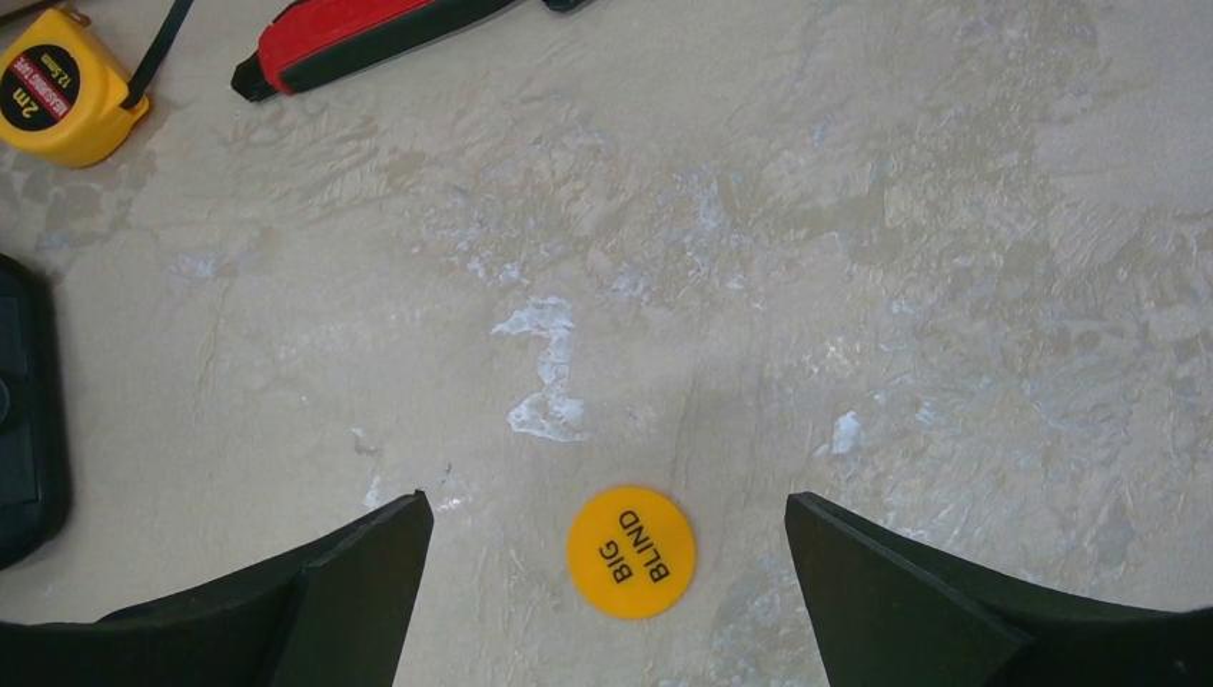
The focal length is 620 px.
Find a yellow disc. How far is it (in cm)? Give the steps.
Pixel: (630, 536)
Opposite edges: (630, 487), (630, 619)
Span in pixels = 619 - 487 = 132 px
Physical span ~ 4.8 cm
Depth = focal length * physical span / span in pixels = 620 * 4.8 / 132 = 22.5 cm
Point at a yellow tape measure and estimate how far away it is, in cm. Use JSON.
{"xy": [73, 100], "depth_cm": 26.4}
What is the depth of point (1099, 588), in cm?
21.6
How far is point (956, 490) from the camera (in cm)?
22.5
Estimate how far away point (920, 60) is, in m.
0.243
